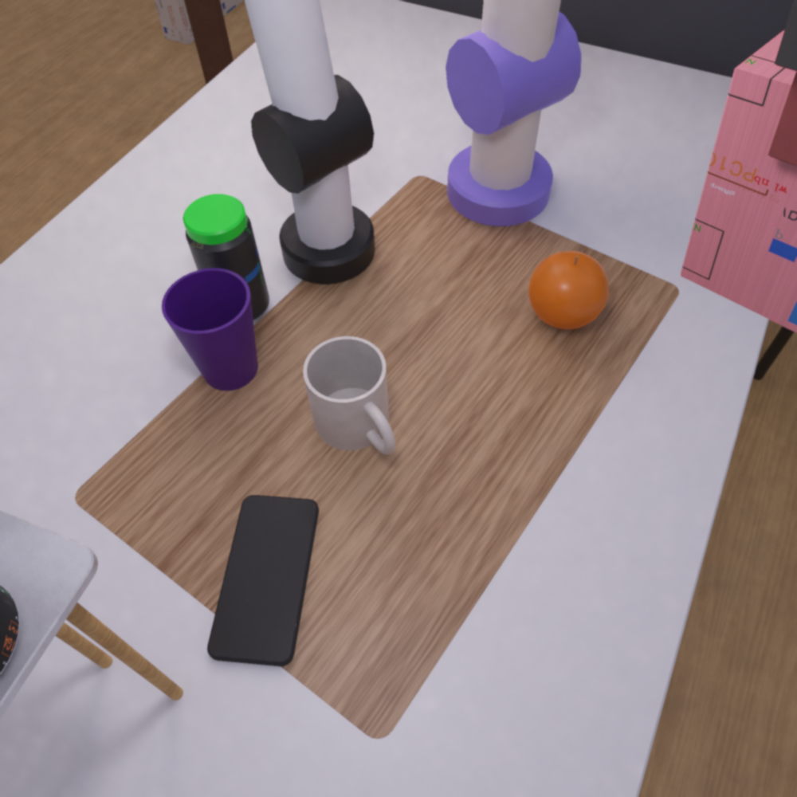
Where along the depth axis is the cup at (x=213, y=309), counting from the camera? The depth is 68.2 cm.
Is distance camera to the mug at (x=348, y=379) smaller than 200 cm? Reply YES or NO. YES
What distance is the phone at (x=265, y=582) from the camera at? It's roughly 57.5 cm from the lens.
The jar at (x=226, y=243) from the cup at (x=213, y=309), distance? It's about 6.8 cm.
